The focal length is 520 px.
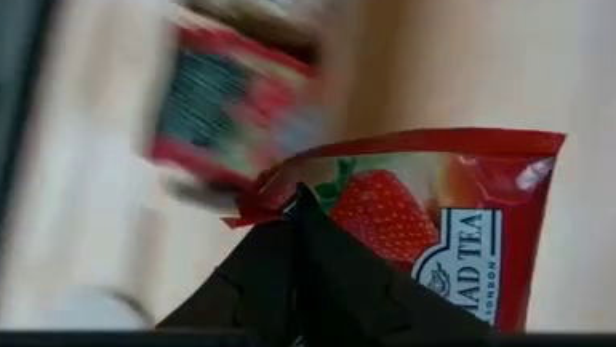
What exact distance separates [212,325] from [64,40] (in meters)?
0.46

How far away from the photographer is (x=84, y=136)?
0.40 m

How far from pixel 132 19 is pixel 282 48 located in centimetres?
21.1

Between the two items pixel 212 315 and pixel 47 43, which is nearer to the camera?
pixel 212 315

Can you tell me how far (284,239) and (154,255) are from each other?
265 millimetres

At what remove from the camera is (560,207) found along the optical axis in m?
0.20

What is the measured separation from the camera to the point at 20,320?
1.403 feet

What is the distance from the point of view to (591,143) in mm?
197

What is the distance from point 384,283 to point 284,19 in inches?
6.78

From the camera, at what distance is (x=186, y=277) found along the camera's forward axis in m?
0.31

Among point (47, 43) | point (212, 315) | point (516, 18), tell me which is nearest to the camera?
point (212, 315)

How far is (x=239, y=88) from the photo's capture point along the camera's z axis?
0.22 meters

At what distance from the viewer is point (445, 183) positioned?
0.365 ft

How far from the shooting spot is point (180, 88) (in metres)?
0.23

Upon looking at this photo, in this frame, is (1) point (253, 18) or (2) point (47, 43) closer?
(1) point (253, 18)

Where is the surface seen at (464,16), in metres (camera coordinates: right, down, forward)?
(0.067, -0.068, 0.230)

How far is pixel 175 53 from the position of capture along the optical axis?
229 mm

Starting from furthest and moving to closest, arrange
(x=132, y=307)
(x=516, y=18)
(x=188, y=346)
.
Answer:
(x=132, y=307), (x=516, y=18), (x=188, y=346)

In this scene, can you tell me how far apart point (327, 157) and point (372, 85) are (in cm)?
11.7

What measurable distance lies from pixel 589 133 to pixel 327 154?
5.14 inches

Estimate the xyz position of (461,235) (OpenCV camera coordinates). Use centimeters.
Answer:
(3.1, 1.3, 11.2)

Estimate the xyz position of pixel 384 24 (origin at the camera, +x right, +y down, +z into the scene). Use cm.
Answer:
(3.2, -6.3, 22.1)

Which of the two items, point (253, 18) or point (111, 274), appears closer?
point (253, 18)
